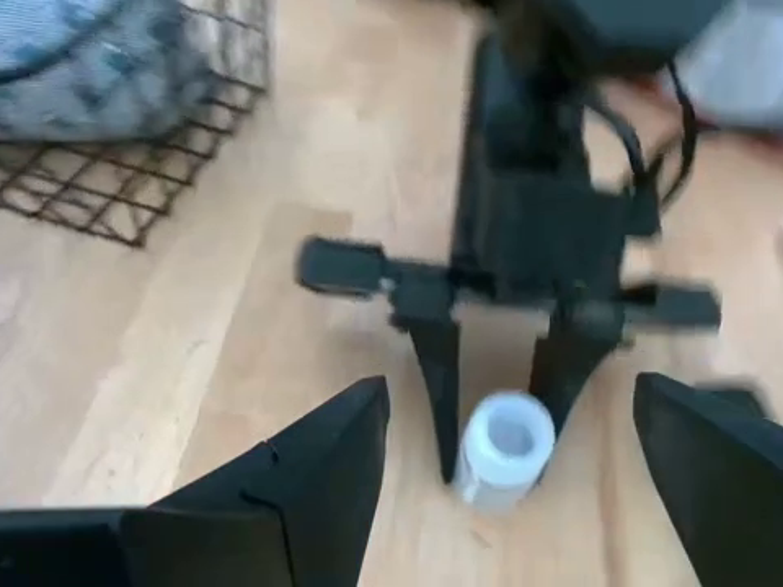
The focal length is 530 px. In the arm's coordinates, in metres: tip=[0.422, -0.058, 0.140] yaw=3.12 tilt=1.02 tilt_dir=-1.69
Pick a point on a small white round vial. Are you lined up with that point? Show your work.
Small white round vial: at (509, 434)
Where the gripper would land, going straight down: (438, 548)
Error right in the picture ≈ 0.019 m
Error up in the picture ≈ 0.027 m
Picture right, in the arm's axes = (cos(yaw), sin(yaw)) = (cos(3.12), sin(3.12)) = (-1.000, 0.022)
Picture up, in the arm's axes = (-sin(yaw), cos(yaw)) = (-0.022, -1.000)
Move = error right · picture right + error up · picture up = 0.019 · (-1.000, 0.022) + 0.027 · (-0.022, -1.000) = (-0.020, -0.027) m
Goal = tip + move = (0.422, -0.058) + (-0.020, -0.027) = (0.402, -0.085) m
Length of the move = √((-0.020)² + (-0.027)²) = 0.034 m
Lined up (within 0.02 m)? 0.034 ≥ 0.02, so no
